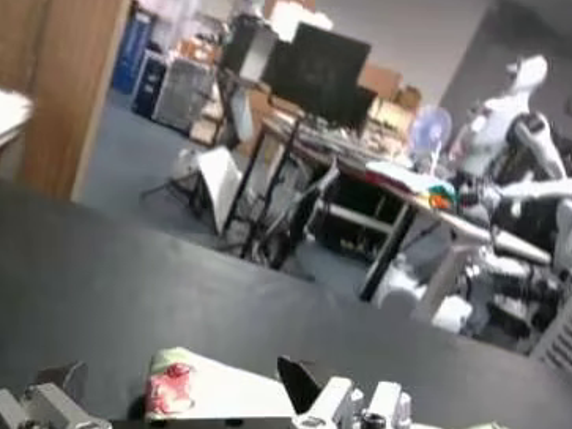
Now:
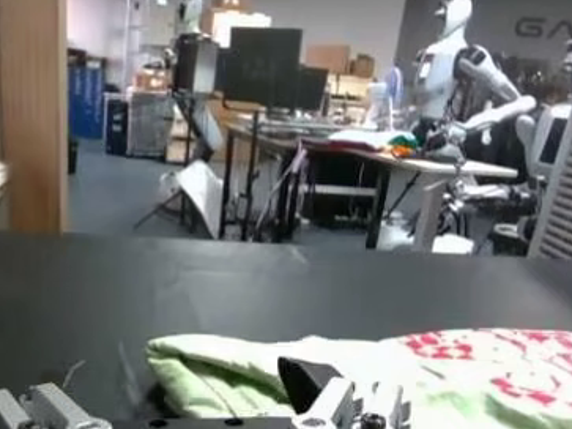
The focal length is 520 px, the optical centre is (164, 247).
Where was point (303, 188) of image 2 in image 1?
[318, 204]
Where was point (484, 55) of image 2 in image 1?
[543, 126]
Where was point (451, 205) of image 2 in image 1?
[468, 269]
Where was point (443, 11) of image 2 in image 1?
[515, 69]
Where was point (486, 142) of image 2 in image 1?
[515, 213]
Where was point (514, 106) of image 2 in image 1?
[557, 186]
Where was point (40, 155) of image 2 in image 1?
[71, 101]
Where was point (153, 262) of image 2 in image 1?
[176, 272]
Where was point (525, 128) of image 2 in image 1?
[567, 214]
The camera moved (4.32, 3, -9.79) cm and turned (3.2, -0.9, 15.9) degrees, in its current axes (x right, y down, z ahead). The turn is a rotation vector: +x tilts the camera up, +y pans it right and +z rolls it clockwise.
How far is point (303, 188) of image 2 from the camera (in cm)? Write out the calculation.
In image 1: (318, 204)
Lens distortion: small
Corrected for the turn = (318, 204) rotated by (-3.2, 0.9, -15.9) degrees = (312, 191)
Disparity in x = 312 - 303 = 9 px, too small to triangulate
Depth ~ 410.4 cm
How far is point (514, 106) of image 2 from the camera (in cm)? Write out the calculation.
In image 1: (557, 186)
Lens distortion: small
Corrected for the turn = (557, 186) rotated by (-3.2, 0.9, -15.9) degrees = (538, 108)
Disparity in x = 538 - 514 = 24 px
Pixels from centre = 538 - 164 = 374 px
Depth = (focal length * move right - pixels from centre * move ahead) / disparity = (520 * 4.32 - 374 * (-9.79)) / 24 = (2246.4 - (-3661.46)) / 24 = 5907.86 / 24 = 246.2 cm
